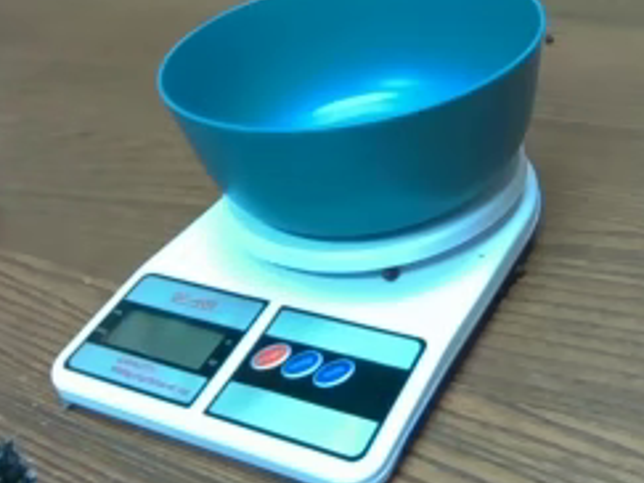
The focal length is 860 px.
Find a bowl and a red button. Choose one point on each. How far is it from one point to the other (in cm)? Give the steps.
Bowl: at (351, 88), depth ~ 45.3 cm
Red button: at (276, 354), depth ~ 33.1 cm
Offset in the image plane ~ 11.6 cm
Depth offset = 45.3 - 33.1 = 12.2 cm
Straight-line distance = sqrt(offset in the image plane**2 + depth offset**2) = sqrt(11.6**2 + 12.2**2) = 16.8 cm
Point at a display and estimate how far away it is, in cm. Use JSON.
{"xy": [170, 341], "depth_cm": 34.8}
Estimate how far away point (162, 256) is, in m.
0.392
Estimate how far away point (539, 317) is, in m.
0.364
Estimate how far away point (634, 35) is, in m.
0.610
